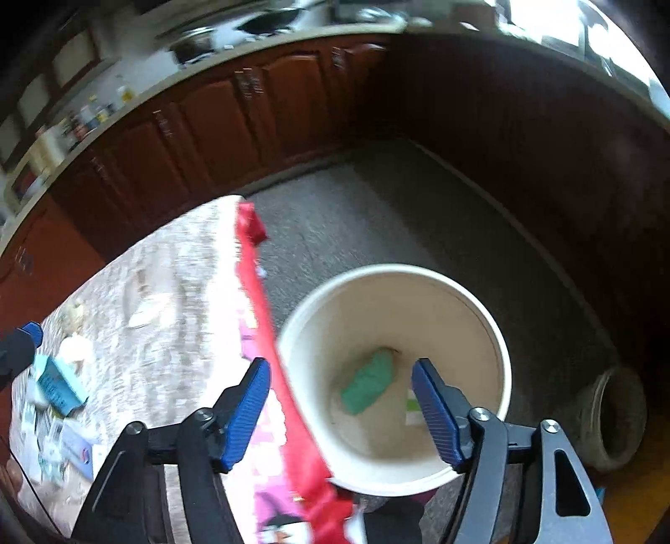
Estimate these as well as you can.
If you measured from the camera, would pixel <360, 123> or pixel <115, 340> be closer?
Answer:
pixel <115, 340>
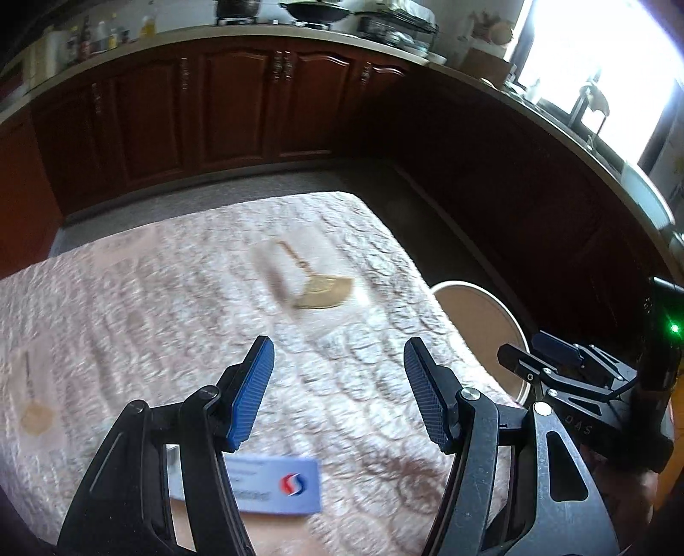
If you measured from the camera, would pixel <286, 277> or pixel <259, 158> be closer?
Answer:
pixel <286, 277>
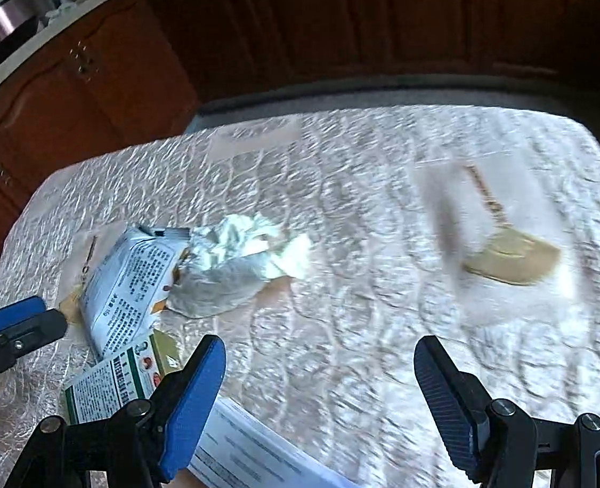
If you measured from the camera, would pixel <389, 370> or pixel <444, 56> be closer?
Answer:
pixel <389, 370>
